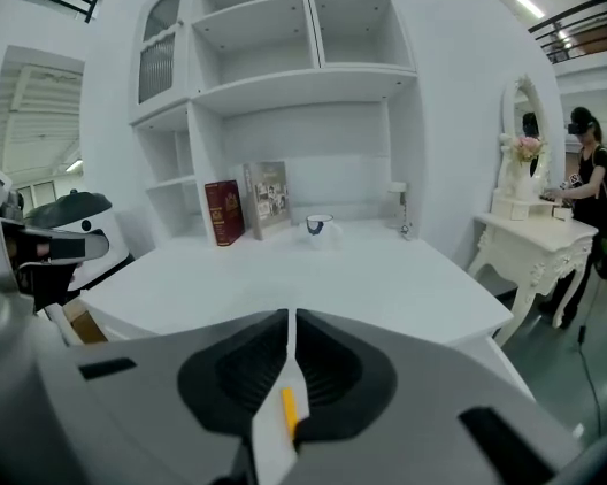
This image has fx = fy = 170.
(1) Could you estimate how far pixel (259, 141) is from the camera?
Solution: The depth is 64.1 centimetres.
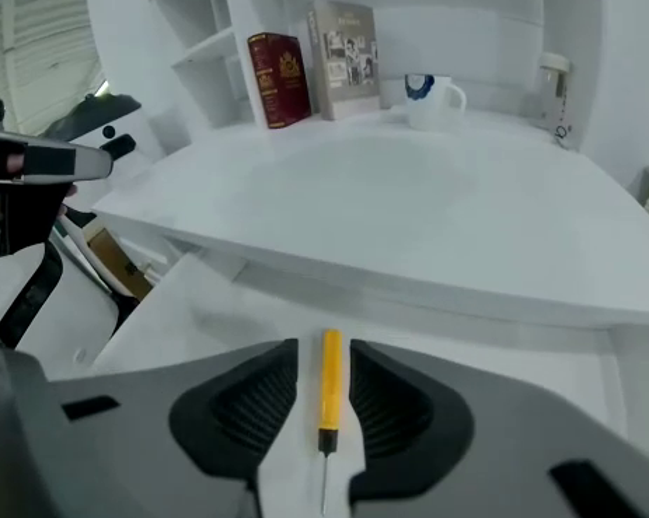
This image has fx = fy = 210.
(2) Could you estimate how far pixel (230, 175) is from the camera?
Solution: The depth is 26.5 centimetres.
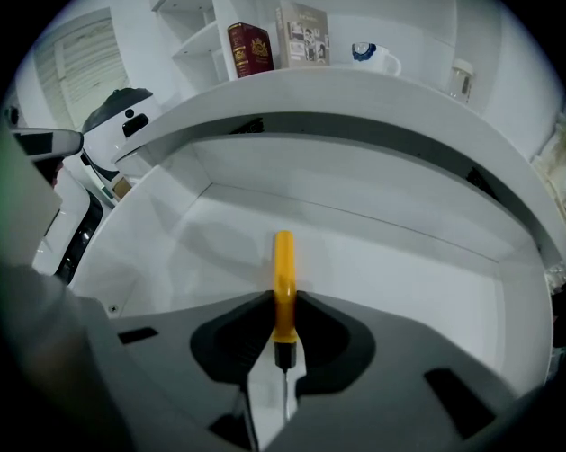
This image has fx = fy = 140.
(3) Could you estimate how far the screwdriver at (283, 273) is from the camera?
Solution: The depth is 11.3 centimetres.
